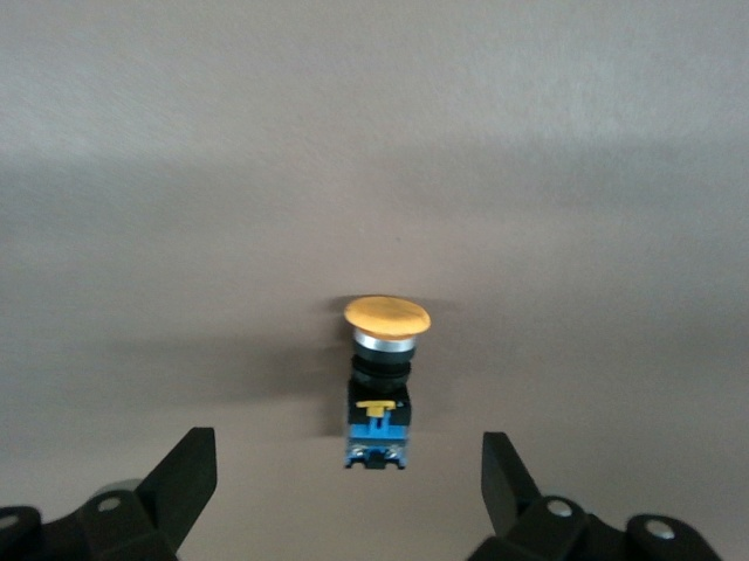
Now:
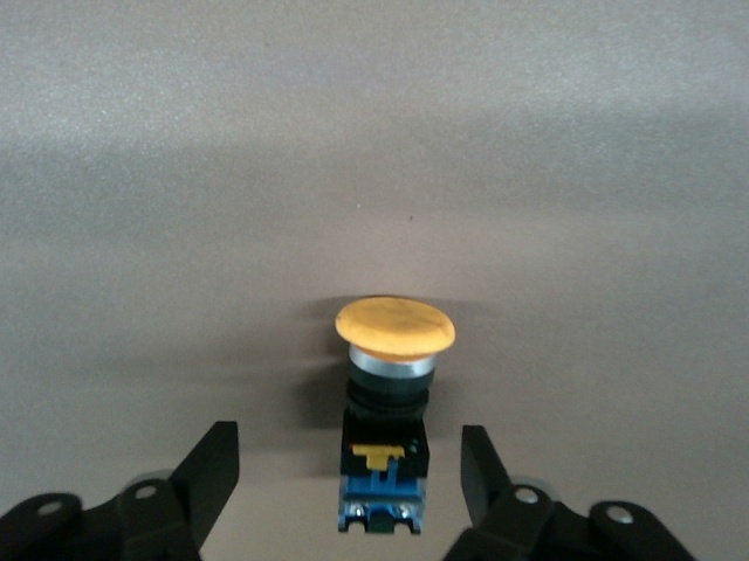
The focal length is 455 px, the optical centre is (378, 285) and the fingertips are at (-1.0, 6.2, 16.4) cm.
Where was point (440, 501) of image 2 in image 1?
[420, 445]
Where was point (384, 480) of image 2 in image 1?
[379, 428]
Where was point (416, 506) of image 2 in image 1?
[402, 448]
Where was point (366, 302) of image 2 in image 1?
[365, 299]
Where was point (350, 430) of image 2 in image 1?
[354, 391]
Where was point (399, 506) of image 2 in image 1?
[390, 448]
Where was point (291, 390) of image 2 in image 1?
[304, 365]
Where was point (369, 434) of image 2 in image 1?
[368, 393]
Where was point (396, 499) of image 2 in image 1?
[387, 442]
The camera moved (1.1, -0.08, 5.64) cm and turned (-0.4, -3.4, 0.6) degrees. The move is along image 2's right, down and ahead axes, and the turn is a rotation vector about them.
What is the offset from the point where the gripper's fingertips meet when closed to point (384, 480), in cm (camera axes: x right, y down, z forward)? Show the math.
Same point in image 1: (379, 428)
Lens distortion: small
Without the rotation = (379, 428) rotated by (0.4, 3.4, -0.6) degrees = (407, 425)
Parallax in y = 425 - 480 = -55 px
Pixels from centre = 425 - 285 = 140 px
Depth = (focal length * move down - pixels from centre * move ahead) / parallax = (455 * (-0.08) - 140 * 5.64) / (-55) = (-36.4 - 789.6) / (-55) = -826 / (-55) = 15.0 cm
Right of the camera = (x - centre x) * depth / focal length = (384 - 378) * 15.0 / 455 = 0.2 cm
Down from the camera = (y - centre y) * depth / focal length = (480 - 285) * 15.0 / 455 = 6.4 cm
From the fingertips = (right, down, depth) - fingertips = (0.2, 6.4, 15.0) - (-1.0, 6.2, 16.4) = (1.2, 0.2, -1.4) cm
Between the fingers? yes
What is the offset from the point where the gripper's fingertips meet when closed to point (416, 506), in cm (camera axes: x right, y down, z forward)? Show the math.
Same point in image 1: (402, 448)
Lens distortion: small
Without the rotation = (402, 448) rotated by (0.4, 3.4, -0.6) degrees = (431, 445)
Parallax in y = 445 - 506 = -61 px
Pixels from centre = 445 - 285 = 160 px
Depth = (focal length * move down - pixels from centre * move ahead) / parallax = (455 * (-0.08) - 160 * 5.64) / (-61) = (-36.4 - 902.4) / (-61) = -938.8 / (-61) = 15.4 cm
Right of the camera = (x - centre x) * depth / focal length = (416 - 378) * 15.4 / 455 = 1.3 cm
Down from the camera = (y - centre y) * depth / focal length = (506 - 285) * 15.4 / 455 = 7.5 cm
From the fingertips = (right, down, depth) - fingertips = (1.3, 7.5, 15.4) - (-1.0, 6.2, 16.4) = (2.3, 1.3, -1.0) cm
Between the fingers? maybe
